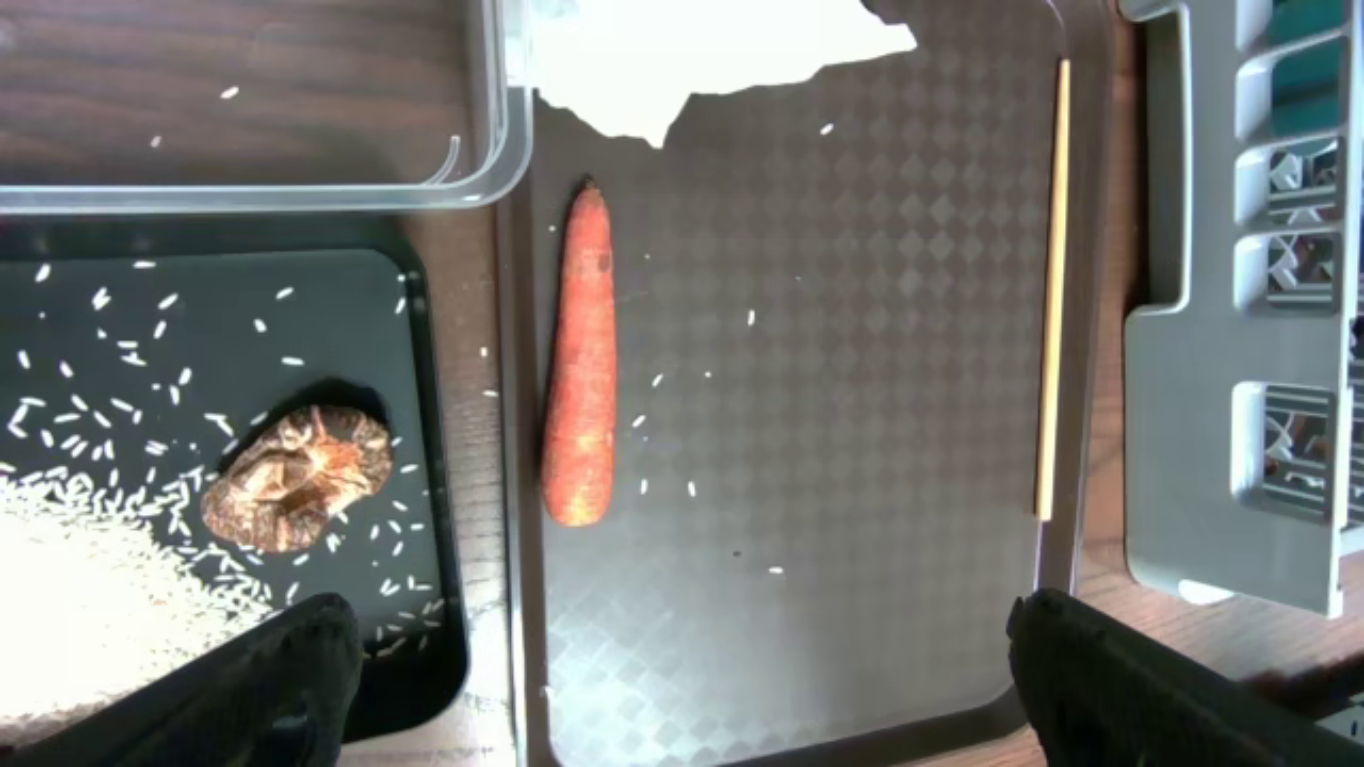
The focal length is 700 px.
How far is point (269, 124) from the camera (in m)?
0.25
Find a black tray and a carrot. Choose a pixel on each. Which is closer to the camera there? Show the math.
Black tray: pixel (764, 618), depth: about 33.7 cm
Carrot: pixel (576, 467), depth: about 27.6 cm
Compare the depths: 27.6 < 33.7
Closer: carrot
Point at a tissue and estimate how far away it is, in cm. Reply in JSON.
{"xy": [631, 54], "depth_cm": 25.7}
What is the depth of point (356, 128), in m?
0.26
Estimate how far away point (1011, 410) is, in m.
0.37
